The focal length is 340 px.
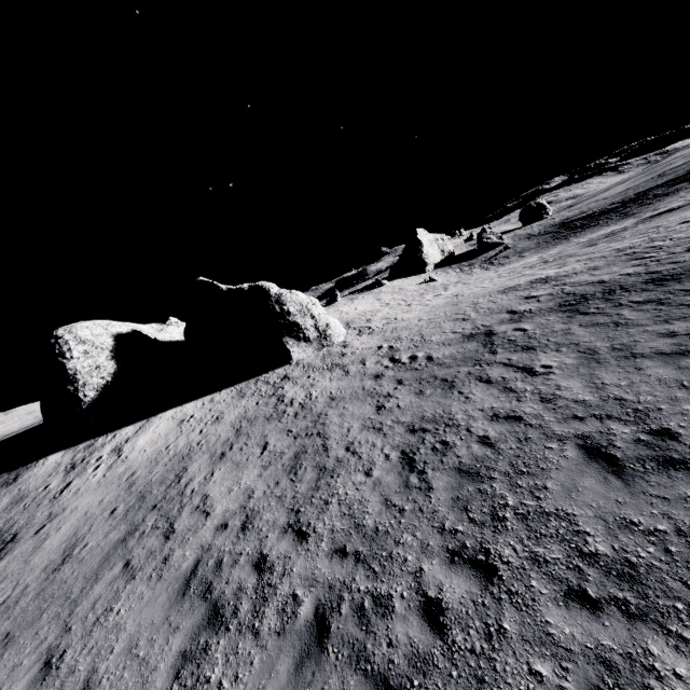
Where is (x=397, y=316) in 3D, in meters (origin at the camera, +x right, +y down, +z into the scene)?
(4.09, -2.23, 26.95)

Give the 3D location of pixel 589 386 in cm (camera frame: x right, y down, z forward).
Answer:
(602, 102, 850)

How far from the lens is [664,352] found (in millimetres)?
8461

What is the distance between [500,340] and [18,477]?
25560 mm

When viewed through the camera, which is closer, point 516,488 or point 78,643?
point 516,488

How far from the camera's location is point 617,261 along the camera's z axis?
1734cm

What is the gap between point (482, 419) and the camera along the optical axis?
9125 mm

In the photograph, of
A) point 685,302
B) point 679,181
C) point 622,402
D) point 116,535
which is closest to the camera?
point 622,402

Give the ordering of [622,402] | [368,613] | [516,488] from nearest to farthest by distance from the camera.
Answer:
[368,613] → [516,488] → [622,402]

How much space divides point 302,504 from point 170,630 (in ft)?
11.5

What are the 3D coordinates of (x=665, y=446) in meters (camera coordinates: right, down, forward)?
(5.60, 1.78, 6.03)

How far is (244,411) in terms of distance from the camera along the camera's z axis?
17672 mm

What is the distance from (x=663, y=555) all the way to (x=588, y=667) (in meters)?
1.83

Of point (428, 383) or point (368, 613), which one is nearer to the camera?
point (368, 613)

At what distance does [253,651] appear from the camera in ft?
19.0

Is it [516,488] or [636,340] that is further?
[636,340]

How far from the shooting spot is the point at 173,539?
9.77 metres

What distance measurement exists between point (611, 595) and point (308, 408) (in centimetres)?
1174

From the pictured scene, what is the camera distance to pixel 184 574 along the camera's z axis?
8266 millimetres

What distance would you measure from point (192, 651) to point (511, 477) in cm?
678

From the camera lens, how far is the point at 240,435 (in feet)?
49.1

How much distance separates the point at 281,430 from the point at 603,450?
10.5 m

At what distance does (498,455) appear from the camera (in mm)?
7625
